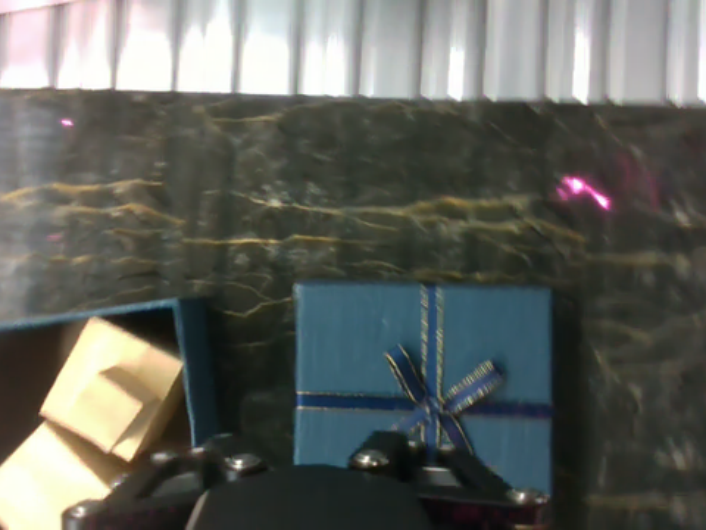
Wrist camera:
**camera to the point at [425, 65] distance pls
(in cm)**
43.1 cm

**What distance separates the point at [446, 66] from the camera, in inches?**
17.0 in

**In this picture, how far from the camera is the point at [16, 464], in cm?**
35.6 cm

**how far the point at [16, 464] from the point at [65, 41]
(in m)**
0.263 m

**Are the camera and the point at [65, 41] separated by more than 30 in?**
no

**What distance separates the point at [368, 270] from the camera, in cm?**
42.4 cm

